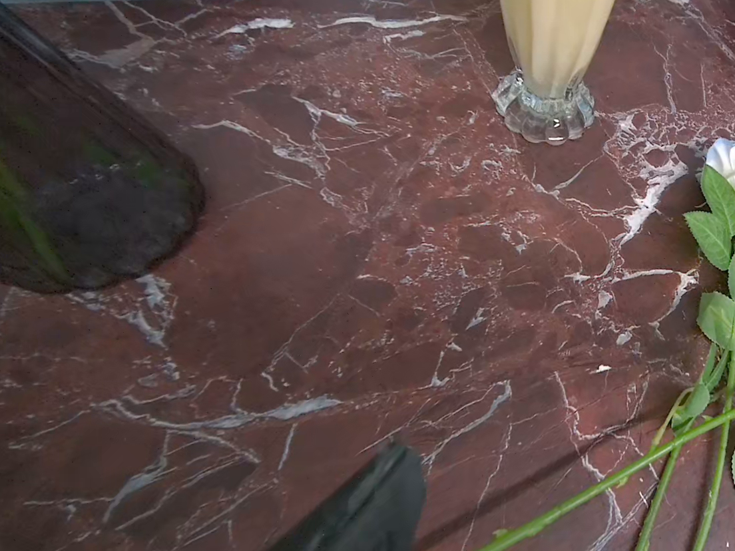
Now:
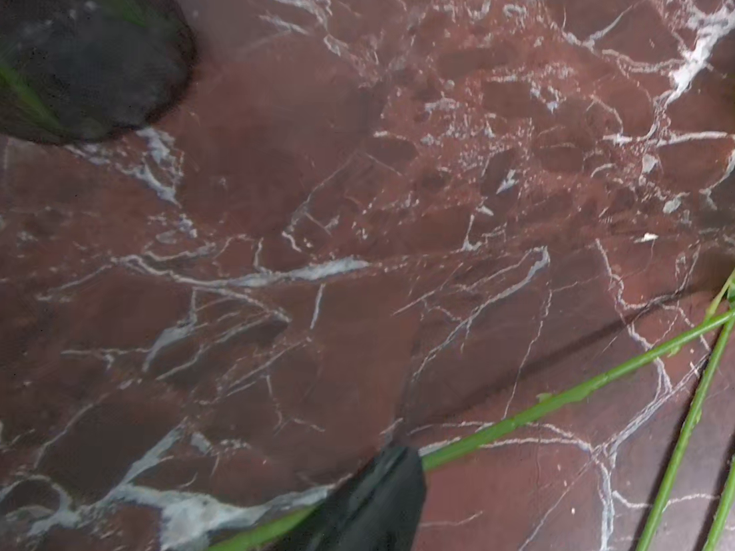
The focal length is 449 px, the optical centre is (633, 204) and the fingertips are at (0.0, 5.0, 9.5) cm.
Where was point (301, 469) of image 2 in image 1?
out of view
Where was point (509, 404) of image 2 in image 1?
[466, 542]
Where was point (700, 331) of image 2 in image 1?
[648, 460]
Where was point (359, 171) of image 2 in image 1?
[340, 311]
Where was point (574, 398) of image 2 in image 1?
[529, 533]
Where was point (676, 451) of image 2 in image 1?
out of view
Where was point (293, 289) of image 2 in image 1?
[266, 429]
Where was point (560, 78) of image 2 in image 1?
[528, 223]
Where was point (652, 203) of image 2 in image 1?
[606, 336]
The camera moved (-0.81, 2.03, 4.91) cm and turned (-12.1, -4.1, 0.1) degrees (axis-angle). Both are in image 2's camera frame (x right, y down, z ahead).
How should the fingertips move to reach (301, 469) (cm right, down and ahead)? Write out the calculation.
Same point in image 1: out of view, so can't triangulate
Depth by eye ≈ 21.3 cm
Right of the camera ≈ -15.8 cm
Down from the camera ≈ 11.8 cm
Offset = (right, down, depth) − fingertips = (-15.8, 11.8, 21.3) − (0.0, 5.0, 9.5) = (-15.8, 6.8, 11.8) cm
Between the fingers? no
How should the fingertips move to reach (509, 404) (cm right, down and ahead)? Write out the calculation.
Same point in image 1: (466, 542)
Lens distortion: small, but non-square pixels can throw off triangulation
Depth by eye ≈ 23.9 cm
Right of the camera ≈ -6.6 cm
Down from the camera ≈ 10.0 cm
Offset = (right, down, depth) − fingertips = (-6.6, 10.0, 23.9) − (0.0, 5.0, 9.5) = (-6.6, 5.0, 14.4) cm
Between the fingers? no
